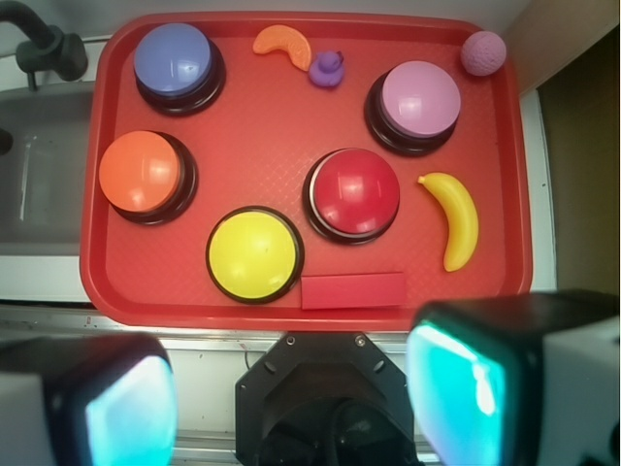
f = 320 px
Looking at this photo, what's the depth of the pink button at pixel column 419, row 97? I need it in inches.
10.6in
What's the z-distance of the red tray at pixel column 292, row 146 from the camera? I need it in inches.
11.8in
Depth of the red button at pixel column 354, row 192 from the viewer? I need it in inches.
10.5in
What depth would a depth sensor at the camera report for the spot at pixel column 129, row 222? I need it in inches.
11.4in
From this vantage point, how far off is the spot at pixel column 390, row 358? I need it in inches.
11.3in
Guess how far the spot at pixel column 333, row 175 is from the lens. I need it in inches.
10.5in
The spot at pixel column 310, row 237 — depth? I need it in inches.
11.5in
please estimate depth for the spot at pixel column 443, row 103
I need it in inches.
10.7in
